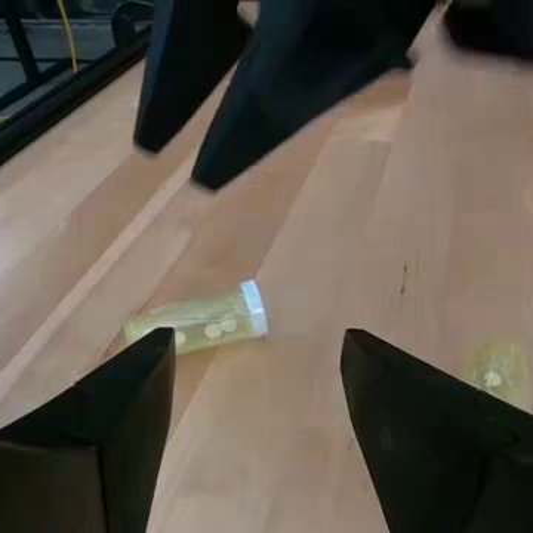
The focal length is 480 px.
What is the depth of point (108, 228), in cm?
31.6
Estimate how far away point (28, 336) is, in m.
0.252
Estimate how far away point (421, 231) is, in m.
0.279
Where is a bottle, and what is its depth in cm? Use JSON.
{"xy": [200, 322], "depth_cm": 22.6}
